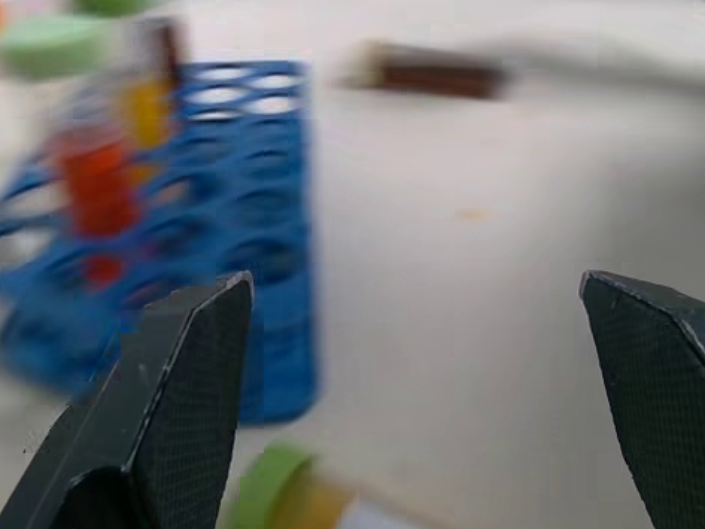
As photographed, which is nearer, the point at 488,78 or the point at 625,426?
the point at 625,426

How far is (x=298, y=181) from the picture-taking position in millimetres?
252

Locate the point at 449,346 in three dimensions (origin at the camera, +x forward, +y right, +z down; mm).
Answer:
(223, 36, 31)

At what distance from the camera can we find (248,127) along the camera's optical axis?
30.0 cm

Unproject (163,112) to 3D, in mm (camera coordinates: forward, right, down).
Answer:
(273, -89, -71)

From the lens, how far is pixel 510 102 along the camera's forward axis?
396 millimetres

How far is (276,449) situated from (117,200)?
108 mm

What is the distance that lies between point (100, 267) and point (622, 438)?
0.607ft

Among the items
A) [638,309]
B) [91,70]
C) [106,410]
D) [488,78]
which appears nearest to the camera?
[106,410]

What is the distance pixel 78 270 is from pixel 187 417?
165mm

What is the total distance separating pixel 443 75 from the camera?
403 mm

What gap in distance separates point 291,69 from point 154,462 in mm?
312

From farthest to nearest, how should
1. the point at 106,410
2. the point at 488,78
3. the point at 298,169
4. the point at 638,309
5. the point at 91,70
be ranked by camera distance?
1. the point at 488,78
2. the point at 298,169
3. the point at 91,70
4. the point at 638,309
5. the point at 106,410

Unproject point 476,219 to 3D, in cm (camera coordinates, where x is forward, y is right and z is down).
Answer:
(28.8, 6.0, -2.2)

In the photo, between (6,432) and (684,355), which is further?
(6,432)

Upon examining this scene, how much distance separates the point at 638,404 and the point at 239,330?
0.06 metres

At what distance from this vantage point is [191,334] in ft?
0.24

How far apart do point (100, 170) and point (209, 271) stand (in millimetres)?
52

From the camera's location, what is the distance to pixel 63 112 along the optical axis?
0.19 meters

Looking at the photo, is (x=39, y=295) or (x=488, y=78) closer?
(x=39, y=295)

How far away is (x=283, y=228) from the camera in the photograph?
0.22 m

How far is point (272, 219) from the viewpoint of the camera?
0.23 metres

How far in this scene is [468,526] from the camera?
0.17 meters
